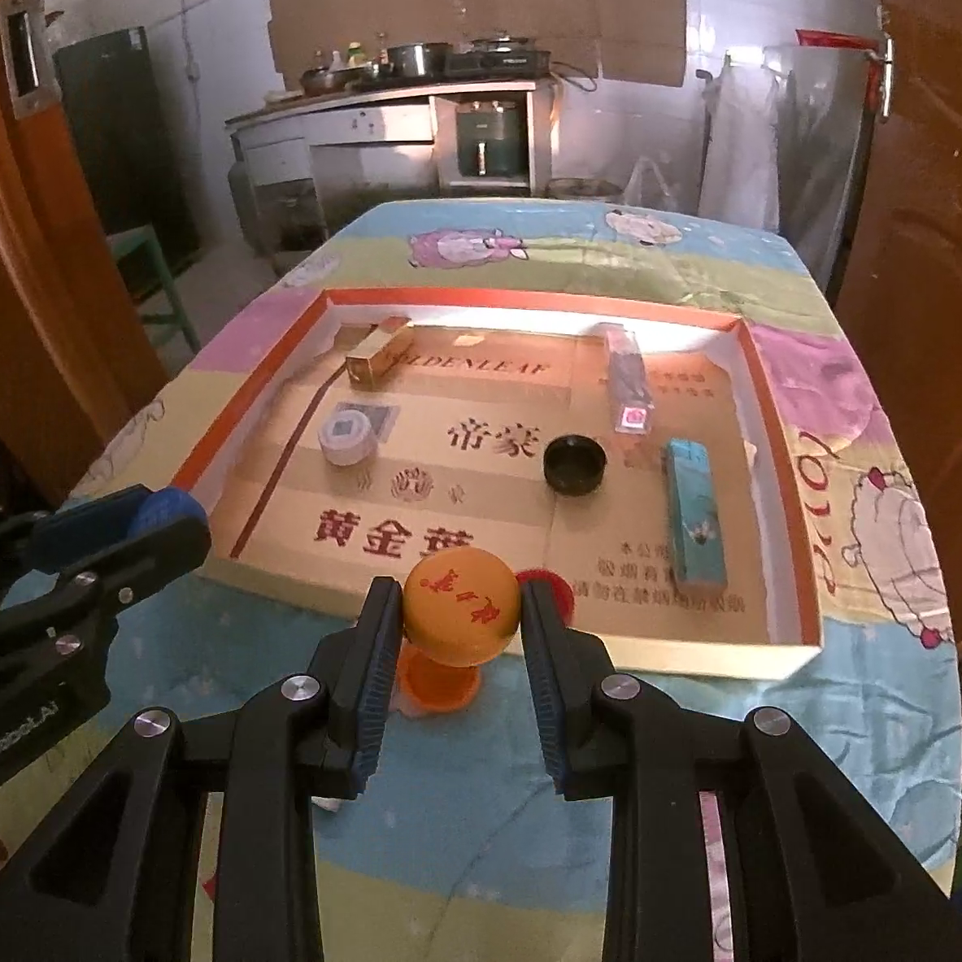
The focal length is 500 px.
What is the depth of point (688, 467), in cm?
22.5
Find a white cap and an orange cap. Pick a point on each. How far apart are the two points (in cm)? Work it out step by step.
White cap: at (350, 442), depth ≈ 25.4 cm
Orange cap: at (463, 596), depth ≈ 11.9 cm
Offset across the image ≈ 7.2 cm
Depth offset = 25.4 - 11.9 = 13.5 cm
Total distance = √(offset across the image² + depth offset²) = √(7.2² + 13.5²) = 15.3 cm
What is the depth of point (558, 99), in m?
1.568
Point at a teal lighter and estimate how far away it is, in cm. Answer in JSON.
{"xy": [693, 508], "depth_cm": 21.0}
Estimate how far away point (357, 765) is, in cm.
6.7
